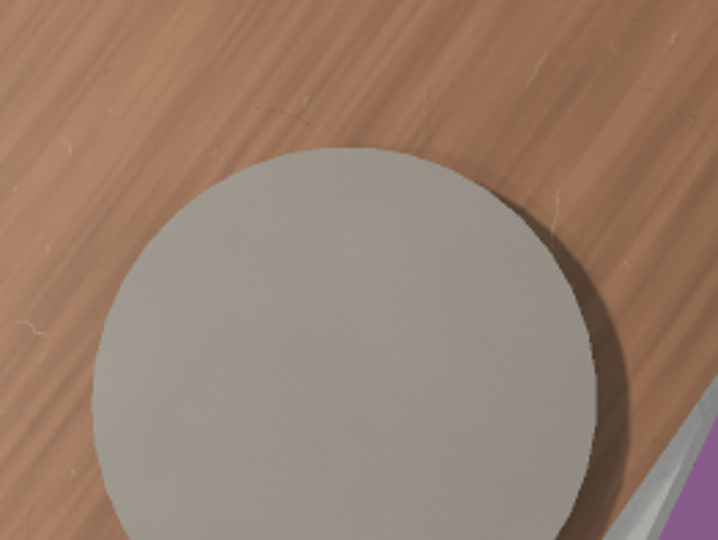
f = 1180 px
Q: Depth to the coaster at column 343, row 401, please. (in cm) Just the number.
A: 20.5
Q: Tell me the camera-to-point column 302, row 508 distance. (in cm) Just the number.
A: 20.2
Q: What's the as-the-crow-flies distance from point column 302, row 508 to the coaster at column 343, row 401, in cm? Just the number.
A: 2.0
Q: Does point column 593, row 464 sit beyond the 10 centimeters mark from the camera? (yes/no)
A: yes
